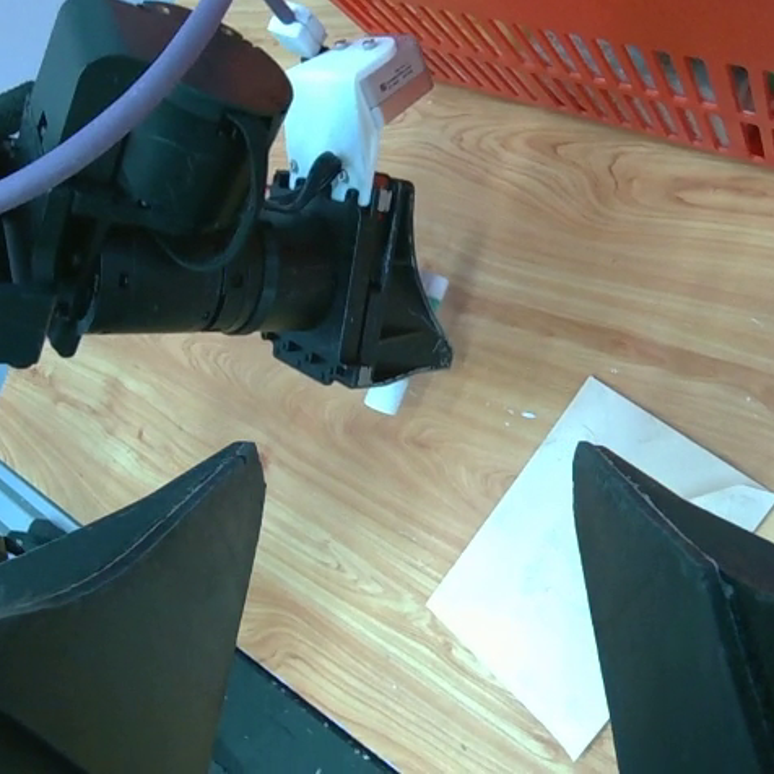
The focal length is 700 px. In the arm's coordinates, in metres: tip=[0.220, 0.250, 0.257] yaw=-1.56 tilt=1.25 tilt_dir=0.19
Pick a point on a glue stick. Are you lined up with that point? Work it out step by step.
Glue stick: pixel (381, 404)
Going straight down, the gripper lands at: (643, 549)
Error right in the image: about -0.127 m
Error up in the image: about 0.083 m
Image right, in the arm's axes = (cos(yaw), sin(yaw)) = (cos(-1.56), sin(-1.56)) = (0.011, -1.000)
Image up, in the arm's axes = (-sin(yaw), cos(yaw)) = (1.000, 0.011)
Move = error right * image right + error up * image up = -0.127 * (0.011, -1.000) + 0.083 * (1.000, 0.011) = (0.082, 0.128) m
New position = tip + move = (0.220, 0.250) + (0.082, 0.128) = (0.302, 0.378) m
Distance to move = sqrt(0.082^2 + 0.128^2) = 0.152 m
Lined up (within 0.02 m)? 0.152 >= 0.02, so no
